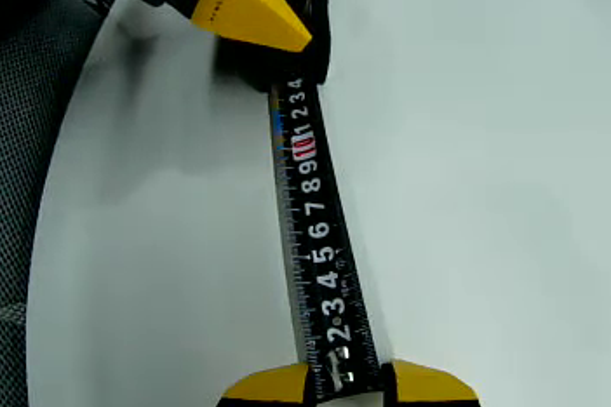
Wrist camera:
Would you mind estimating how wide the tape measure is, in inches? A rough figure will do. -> It measures about 1 inch.
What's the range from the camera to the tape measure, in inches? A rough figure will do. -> 5 inches from the camera.
